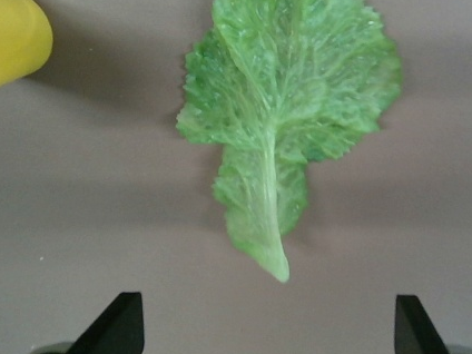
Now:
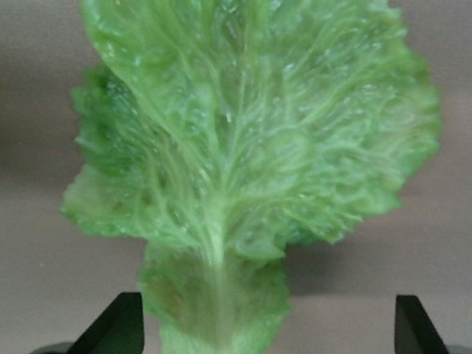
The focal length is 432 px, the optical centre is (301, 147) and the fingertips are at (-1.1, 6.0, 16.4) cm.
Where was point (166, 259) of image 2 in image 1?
[238, 159]
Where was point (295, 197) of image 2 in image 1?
[316, 125]
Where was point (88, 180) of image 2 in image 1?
[188, 112]
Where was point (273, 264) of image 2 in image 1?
[299, 171]
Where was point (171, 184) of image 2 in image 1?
[243, 113]
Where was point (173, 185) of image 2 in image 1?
[244, 113]
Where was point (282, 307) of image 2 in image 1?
[303, 201]
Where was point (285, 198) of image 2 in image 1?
[309, 125]
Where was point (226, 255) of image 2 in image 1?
[275, 157]
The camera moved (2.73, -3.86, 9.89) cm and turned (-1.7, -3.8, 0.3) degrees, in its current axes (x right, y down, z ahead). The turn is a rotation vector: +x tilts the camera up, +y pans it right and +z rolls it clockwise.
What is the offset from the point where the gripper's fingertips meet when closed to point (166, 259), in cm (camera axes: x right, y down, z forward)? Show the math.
In image 1: (238, 159)
Lens distortion: small
Corrected for the turn = (238, 159) rotated by (1.7, 3.8, -0.3) degrees = (267, 146)
Parallax in y = 146 − 259 = -113 px
Pixels from centre = 146 − 147 = -1 px
Depth = (focal length × move down − pixels from centre × move ahead) / parallax = (432 × (-3.86) − (-1) × 9.89) / (-113) = (-1667.52 − (-9.89)) / (-113) = -1657.63 / (-113) = 14.7 cm
Right of the camera = (x − centre x) × depth / focal length = (166 − 301) × 14.7 / 432 = -4.6 cm
Down from the camera = (y − centre y) × depth / focal length = (259 − 147) × 14.7 / 432 = 3.8 cm
From the fingertips = (right, down, depth) − fingertips = (-4.6, 3.8, 14.7) − (-1.1, 6.0, 16.4) = (-3.5, -2.2, -1.7) cm
Between the fingers? no
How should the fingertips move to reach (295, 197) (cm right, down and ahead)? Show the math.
In image 1: (316, 125)
Lens distortion: small
Corrected for the turn = (316, 125) rotated by (1.7, 3.8, -0.3) degrees = (345, 112)
Parallax in y = 112 − 197 = -85 px
Pixels from centre = 112 − 147 = -35 px
Depth = (focal length × move down − pixels from centre × move ahead) / parallax = (432 × (-3.86) − (-35) × 9.89) / (-85) = (-1667.52 − (-346.15)) / (-85) = -1321.37 / (-85) = 15.5 cm
Right of the camera = (x − centre x) × depth / focal length = (295 − 301) × 15.5 / 432 = -0.2 cm
Down from the camera = (y − centre y) × depth / focal length = (197 − 147) × 15.5 / 432 = 1.8 cm
From the fingertips = (right, down, depth) − fingertips = (-0.2, 1.8, 15.5) − (-1.1, 6.0, 16.4) = (0.9, -4.2, -0.9) cm
Between the fingers? no
